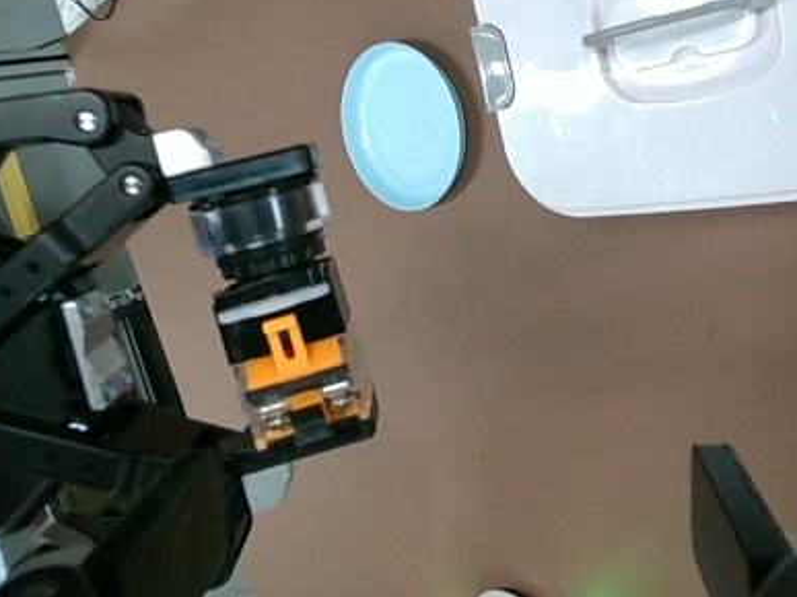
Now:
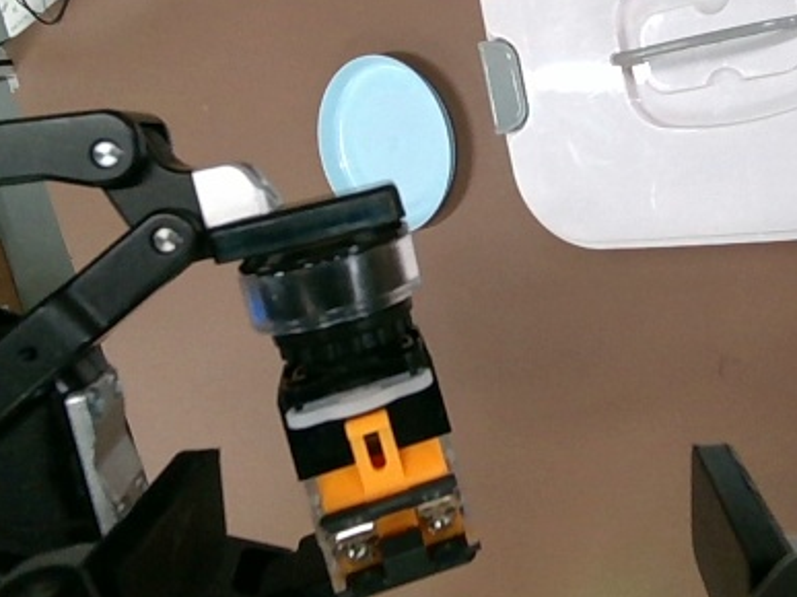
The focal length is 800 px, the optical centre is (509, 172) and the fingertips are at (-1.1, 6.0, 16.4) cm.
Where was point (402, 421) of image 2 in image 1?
[307, 322]
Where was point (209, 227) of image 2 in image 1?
[165, 176]
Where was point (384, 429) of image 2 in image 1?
[293, 327]
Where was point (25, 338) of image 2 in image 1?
[30, 256]
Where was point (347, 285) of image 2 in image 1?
[267, 217]
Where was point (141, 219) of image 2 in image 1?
[113, 169]
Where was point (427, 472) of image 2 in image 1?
[327, 362]
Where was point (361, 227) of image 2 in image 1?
[280, 176]
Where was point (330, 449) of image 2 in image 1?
[251, 341]
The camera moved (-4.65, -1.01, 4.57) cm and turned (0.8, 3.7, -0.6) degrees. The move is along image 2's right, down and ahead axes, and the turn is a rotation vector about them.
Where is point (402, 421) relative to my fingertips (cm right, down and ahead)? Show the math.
In image 1: (307, 322)
Lens distortion: small
Without the rotation = (307, 322) rotated by (-0.8, -3.7, 0.6) degrees = (249, 334)
Parallax in x = 249 - 402 = -153 px
Pixels from centre = 249 - 509 = -260 px
Depth = (focal length × move right - pixels from centre × move ahead) / parallax = (800 × (-4.65) - (-260) × 4.57) / (-153) = (-3720 - (-1188.2)) / (-153) = -2531.8 / (-153) = 16.5 cm
Right of the camera = (x - centre x) × depth / focal length = (402 - 509) × 16.5 / 800 = -2.2 cm
Down from the camera = (y - centre y) × depth / focal length = (421 - 172) × 16.5 / 800 = 5.1 cm
Offset = (right, down, depth) - fingertips = (-2.2, 5.1, 16.5) - (-1.1, 6.0, 16.4) = (-1.1, -0.9, 0.1) cm
Between the fingers? yes
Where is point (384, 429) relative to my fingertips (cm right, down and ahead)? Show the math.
In image 1: (293, 327)
Lens distortion: small
Without the rotation = (293, 327) rotated by (-0.8, -3.7, 0.6) degrees = (234, 339)
Parallax in x = 234 - 384 = -150 px
Pixels from centre = 234 - 509 = -275 px
Depth = (focal length × move right - pixels from centre × move ahead) / parallax = (800 × (-4.65) - (-275) × 4.57) / (-150) = (-3720 - (-1256.75)) / (-150) = -2463.25 / (-150) = 16.4 cm
Right of the camera = (x - centre x) × depth / focal length = (384 - 509) × 16.4 / 800 = -2.6 cm
Down from the camera = (y - centre y) × depth / focal length = (429 - 172) × 16.4 / 800 = 5.3 cm
Offset = (right, down, depth) - fingertips = (-2.6, 5.3, 16.4) - (-1.1, 6.0, 16.4) = (-1.5, -0.7, 0.0) cm
Between the fingers? yes
